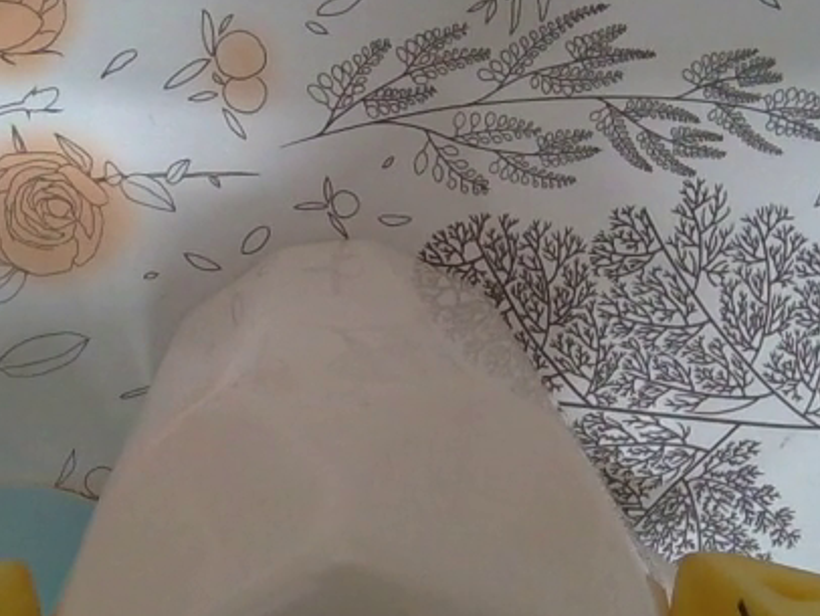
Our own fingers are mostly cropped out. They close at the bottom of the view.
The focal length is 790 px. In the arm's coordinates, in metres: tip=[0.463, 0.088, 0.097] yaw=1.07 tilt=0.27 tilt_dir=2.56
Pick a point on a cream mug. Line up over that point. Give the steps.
Cream mug: pixel (340, 477)
Spot straight below the gripper: (341, 393)
Offset right in the picture ≈ -0.001 m
Offset up in the picture ≈ 0.021 m (measured parallel to the ground, though from here the point appears below the landing spot)
Picture right, in the arm's axes = (cos(yaw), sin(yaw)) = (cos(1.07), sin(1.07)) = (0.480, 0.877)
Picture up, in the arm's axes = (-sin(yaw), cos(yaw)) = (-0.877, 0.480)
Move = offset right * picture right + offset up * picture up = -0.001 * (0.480, 0.877) + 0.021 * (-0.877, 0.480) = (-0.019, 0.009) m
Goal = tip + move = (0.463, 0.088) + (-0.019, 0.009) = (0.444, 0.097) m
Distance to move = sqrt((-0.019)^2 + 0.009^2) = 0.021 m
Lined up before moving (within 0.02 m)? 0.021 >= 0.02, so no
